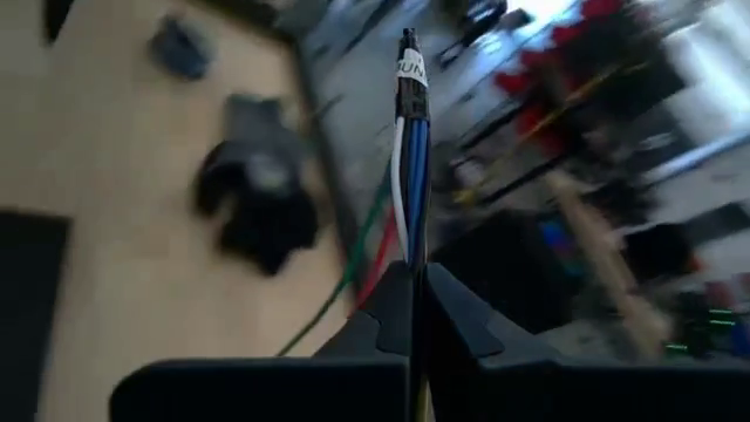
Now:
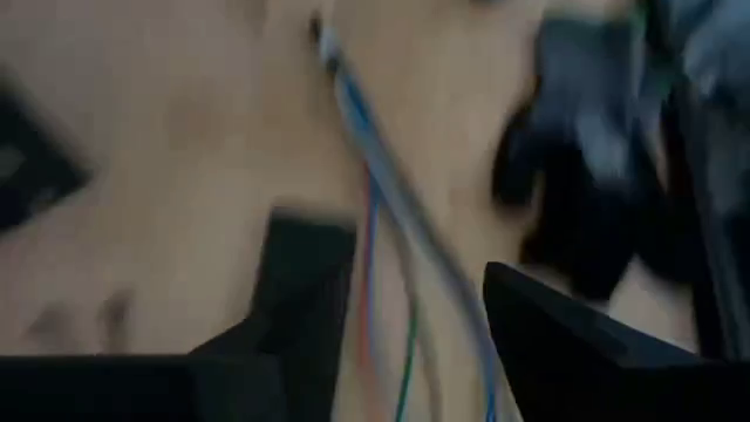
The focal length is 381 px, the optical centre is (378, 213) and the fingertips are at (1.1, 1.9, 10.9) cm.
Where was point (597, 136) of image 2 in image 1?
[263, 165]
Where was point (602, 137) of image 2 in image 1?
[267, 165]
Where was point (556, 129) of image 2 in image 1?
[237, 163]
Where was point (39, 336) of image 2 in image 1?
out of view
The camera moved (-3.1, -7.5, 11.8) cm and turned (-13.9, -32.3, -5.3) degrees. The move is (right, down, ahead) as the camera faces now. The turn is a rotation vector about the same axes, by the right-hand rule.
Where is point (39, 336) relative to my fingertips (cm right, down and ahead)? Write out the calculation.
Same point in image 1: out of view, so can't triangulate
Estimated depth ≈ 17.6 cm
Right of the camera ≈ -16.0 cm
Down from the camera ≈ 5.8 cm
Offset = (right, down, depth) - fingertips = (-16.0, 5.8, 17.6) - (1.1, 1.9, 10.9) = (-17.1, 3.9, 6.7) cm
Would closing now pinch that exact spot? no
